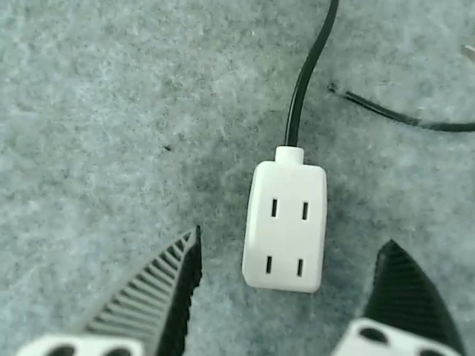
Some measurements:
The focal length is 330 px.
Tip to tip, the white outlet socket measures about 53 millimeters.
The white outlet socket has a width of 29 millimeters.
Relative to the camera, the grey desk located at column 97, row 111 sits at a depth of 151 millimeters.
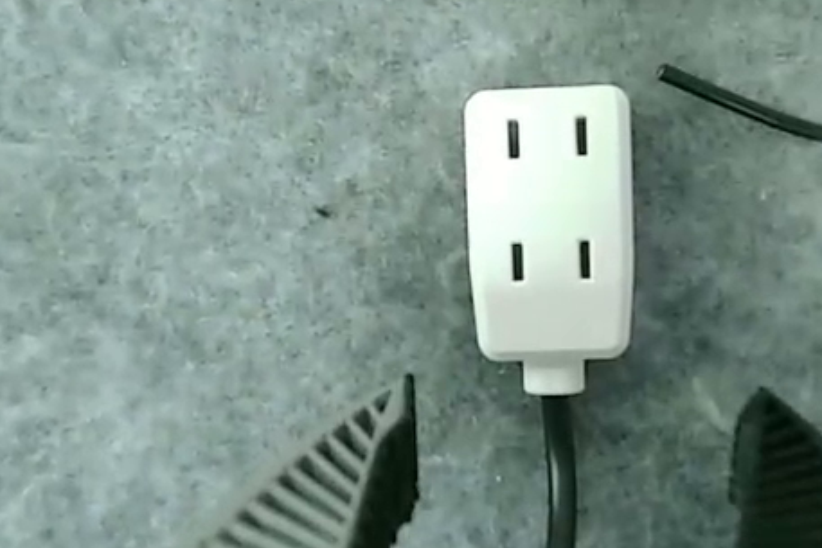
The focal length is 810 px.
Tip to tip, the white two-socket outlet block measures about 57 millimeters.
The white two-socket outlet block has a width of 29 millimeters.
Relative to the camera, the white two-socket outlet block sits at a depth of 144 millimeters.
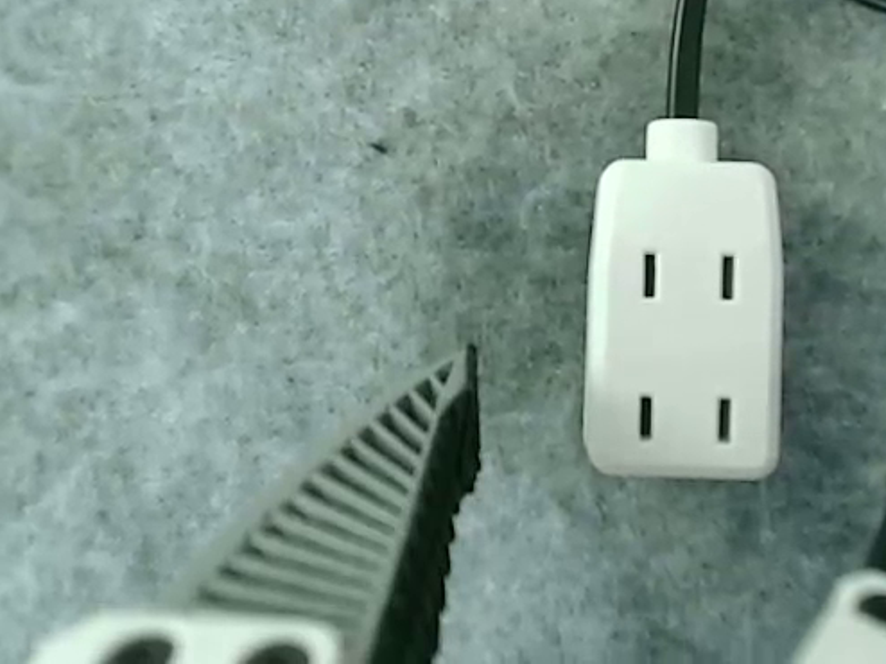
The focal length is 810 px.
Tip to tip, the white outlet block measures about 52 millimeters.
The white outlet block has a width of 28 millimeters.
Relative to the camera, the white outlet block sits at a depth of 117 millimeters.
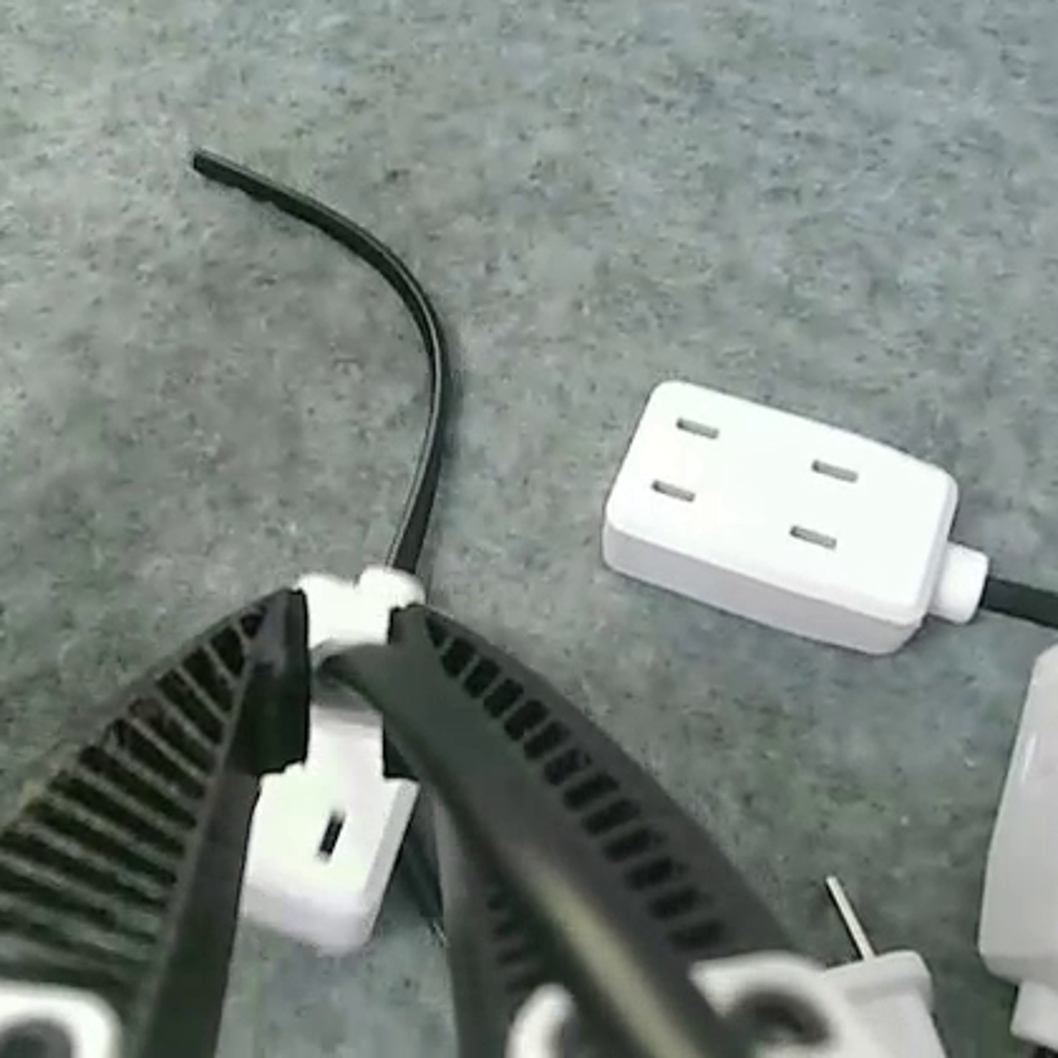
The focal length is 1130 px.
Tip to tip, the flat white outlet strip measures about 57 millimeters.
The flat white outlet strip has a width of 32 millimeters.
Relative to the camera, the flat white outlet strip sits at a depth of 173 millimeters.
